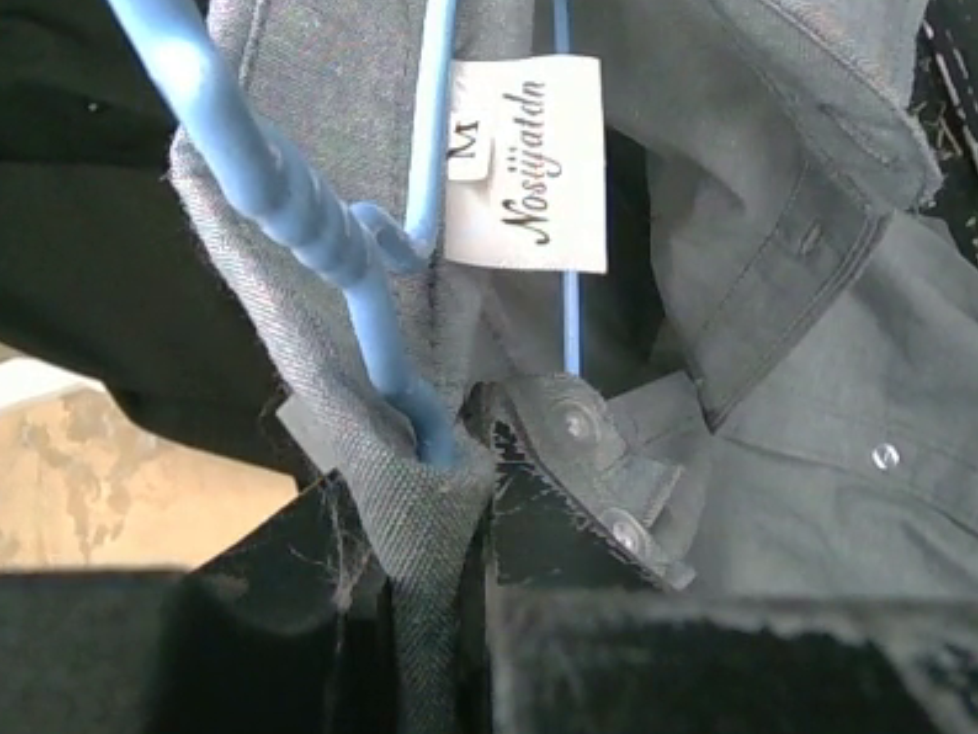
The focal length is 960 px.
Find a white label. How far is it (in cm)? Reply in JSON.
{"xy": [525, 158], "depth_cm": 13.3}
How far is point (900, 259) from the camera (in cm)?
42.1
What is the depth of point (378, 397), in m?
0.098
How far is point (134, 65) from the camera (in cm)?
50.3
